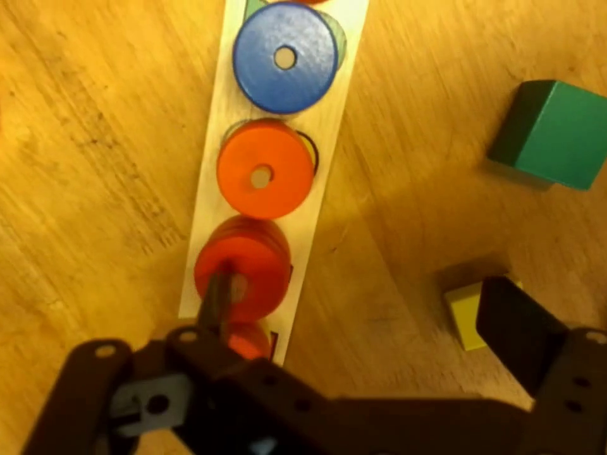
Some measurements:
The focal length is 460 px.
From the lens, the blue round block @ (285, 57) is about 16.0 centimetres away.
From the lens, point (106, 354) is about 10.2 centimetres away.
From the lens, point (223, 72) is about 18.1 centimetres away.
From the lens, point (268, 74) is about 16.1 centimetres away.
